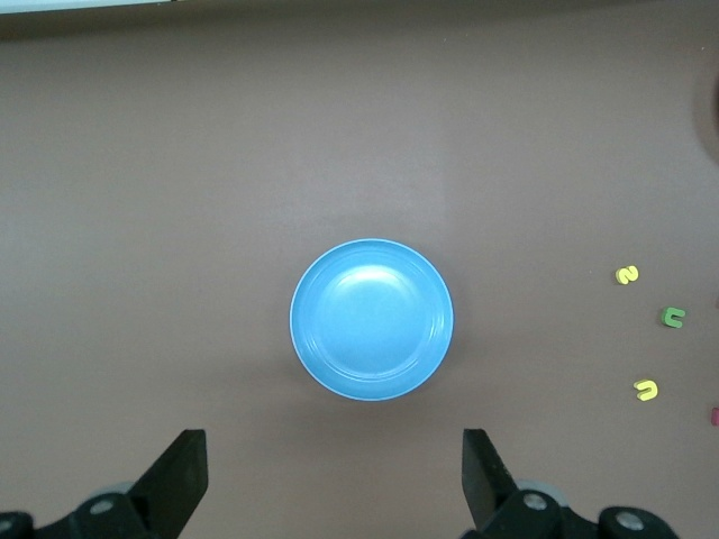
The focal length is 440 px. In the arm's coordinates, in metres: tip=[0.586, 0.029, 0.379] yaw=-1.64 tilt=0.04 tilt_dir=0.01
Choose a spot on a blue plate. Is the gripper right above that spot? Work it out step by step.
Blue plate: pixel (372, 319)
Going straight down, the gripper lands at: (356, 310)
Offset right in the picture: about 0.019 m
Offset up in the picture: about -0.012 m
Picture right, in the arm's axes = (cos(yaw), sin(yaw)) = (cos(-1.64), sin(-1.64)) = (-0.069, -0.998)
Picture up, in the arm's axes = (-sin(yaw), cos(yaw)) = (0.998, -0.069)
Move = offset right * picture right + offset up * picture up = 0.019 * (-0.069, -0.998) + (-0.012) * (0.998, -0.069) = (-0.013, -0.018) m
New position = tip + move = (0.586, 0.029) + (-0.013, -0.018) = (0.573, 0.011) m
Length of the move = sqrt((-0.013)^2 + (-0.018)^2) = 0.022 m
Lined up (within 0.02 m)? 0.022 >= 0.02, so no
